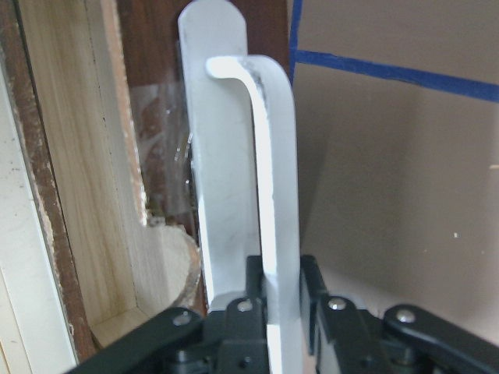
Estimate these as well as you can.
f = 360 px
Input: The handle at (272, 179) relative to the end effector axis, up/down, as seen from the wrist camera?
A) down: 4.7 cm
B) up: 4.7 cm
Output: B
Input: The handle at (272, 179), left or right of the fingertips, and how much?
Output: left: 0.5 cm
Input: How far is the handle at (272, 179) from where the picture was taken?
A) 4.7 cm
B) 7.6 cm
C) 2.9 cm
D) 12.3 cm
Output: D
